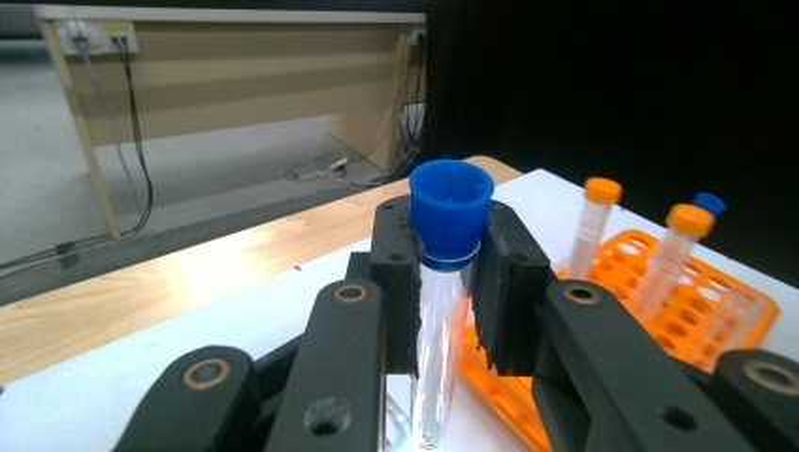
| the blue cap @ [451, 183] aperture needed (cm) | 1.5 |
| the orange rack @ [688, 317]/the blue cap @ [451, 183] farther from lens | orange rack |
